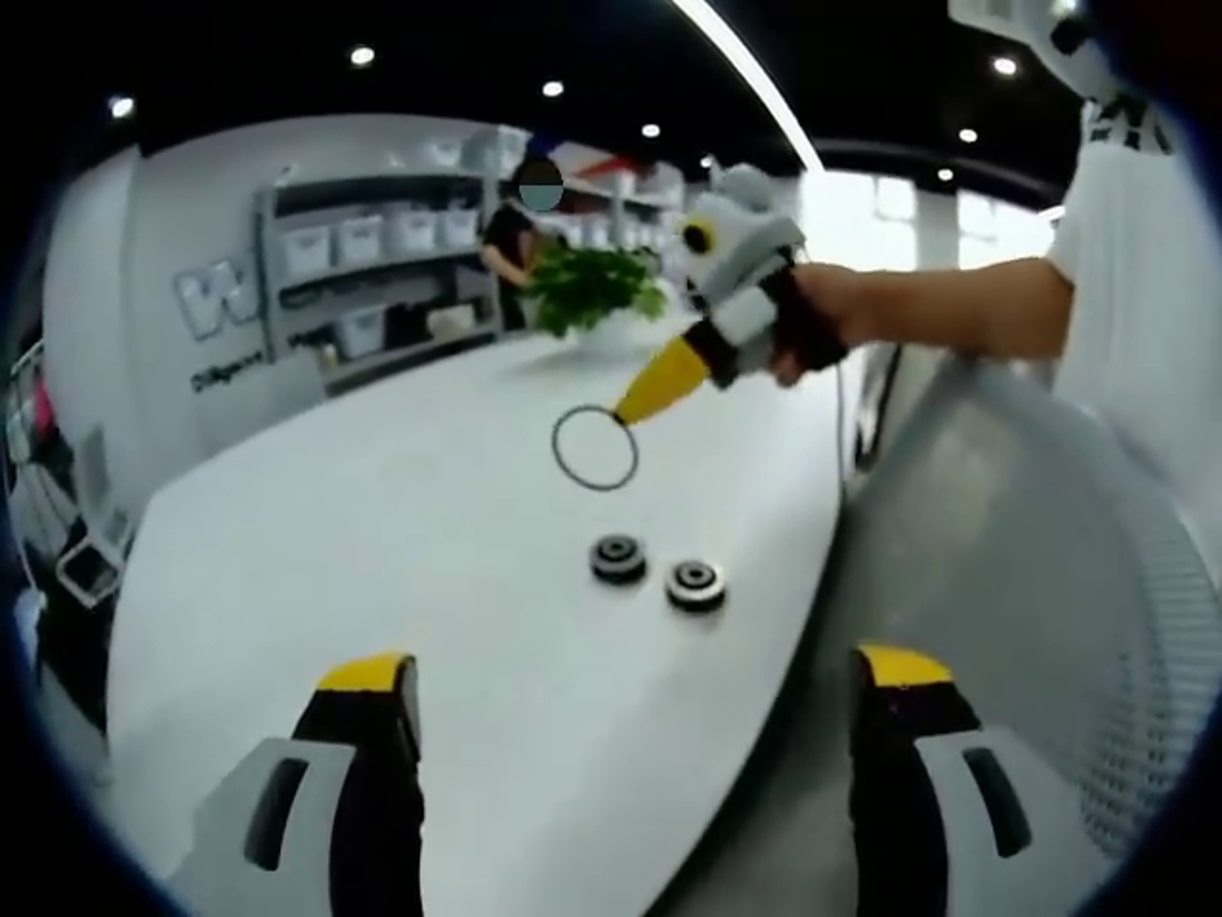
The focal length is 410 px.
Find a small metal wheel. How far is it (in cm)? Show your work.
Location: (617, 554)
Endpoints: (590, 560), (646, 560)
Size in pixels = 646 - 590 = 56 px
Physical size: about 4.0 cm
Distance = focal length * physical size / size in pixels = 410 * 4.0 / 56 = 29.3 cm
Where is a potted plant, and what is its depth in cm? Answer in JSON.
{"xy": [579, 287], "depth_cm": 83.8}
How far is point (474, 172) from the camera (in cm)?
187.4
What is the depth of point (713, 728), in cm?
18.5
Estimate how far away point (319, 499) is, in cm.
42.5
